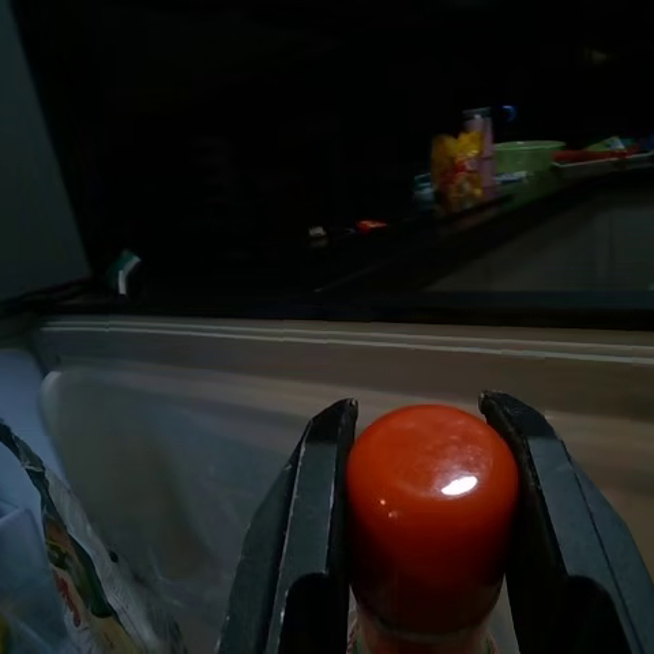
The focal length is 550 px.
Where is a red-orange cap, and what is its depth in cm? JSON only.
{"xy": [432, 483], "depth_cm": 7.3}
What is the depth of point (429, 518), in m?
0.07
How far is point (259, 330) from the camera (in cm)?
30.4
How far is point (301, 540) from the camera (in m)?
0.07
